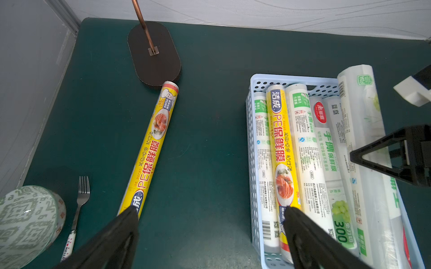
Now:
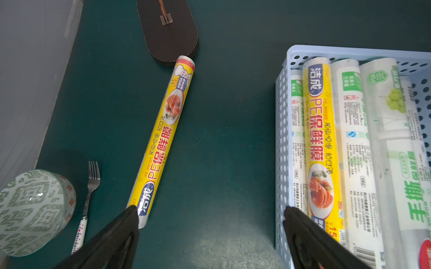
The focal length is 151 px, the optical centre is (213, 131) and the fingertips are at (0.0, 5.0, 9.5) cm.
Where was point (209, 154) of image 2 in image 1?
[193, 164]
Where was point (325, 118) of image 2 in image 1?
[284, 129]
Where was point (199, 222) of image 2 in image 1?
[184, 226]
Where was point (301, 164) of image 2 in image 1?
[267, 166]
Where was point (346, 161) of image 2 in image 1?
[300, 160]
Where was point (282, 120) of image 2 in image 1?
[251, 132]
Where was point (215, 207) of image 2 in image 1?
[199, 211]
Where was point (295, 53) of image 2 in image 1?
[256, 80]
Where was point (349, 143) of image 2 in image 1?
[300, 146]
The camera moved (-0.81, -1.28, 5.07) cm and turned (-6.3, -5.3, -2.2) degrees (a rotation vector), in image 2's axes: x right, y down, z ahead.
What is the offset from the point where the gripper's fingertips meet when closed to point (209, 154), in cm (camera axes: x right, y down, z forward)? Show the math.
Same point in image 1: (193, 164)
Lens distortion: small
With the camera's turn undone = (193, 164) rotated by (6.3, 5.3, 2.2) degrees = (206, 146)
Shift in y = 146 - 154 = -8 px, too small to triangulate
Depth by eye ≈ 29.7 cm
Right of the camera = (x - centre x) × depth / focal length = (209 - 213) × 29.7 / 151 = -0.8 cm
Down from the camera = (y - centre y) × depth / focal length = (154 - 131) × 29.7 / 151 = 4.5 cm
From the fingertips = (right, down, depth) - fingertips = (-0.8, 4.5, 29.7) - (0.0, 5.0, 9.5) = (-0.8, -0.5, 20.2) cm
Between the fingers? no
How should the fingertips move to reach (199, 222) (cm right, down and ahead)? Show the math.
Same point in image 1: (184, 226)
Lens distortion: small
With the camera's turn undone = (184, 226) rotated by (6.3, 5.3, 2.2) degrees = (196, 202)
Shift in y = 202 - 222 = -20 px
Pixels from centre = 202 - 131 = 71 px
Depth = (focal length × move down - pixels from centre × move ahead) / shift = (151 × (-1.28) - 71 × 5.07) / (-20) = (-193.28 - 359.97) / (-20) = -553.25 / (-20) = 27.7 cm
Right of the camera ≈ -2.7 cm
Down from the camera ≈ 15.8 cm
From the fingertips = (right, down, depth) - fingertips = (-2.7, 15.8, 27.7) - (0.0, 5.0, 9.5) = (-2.7, 10.8, 18.2) cm
Between the fingers? no
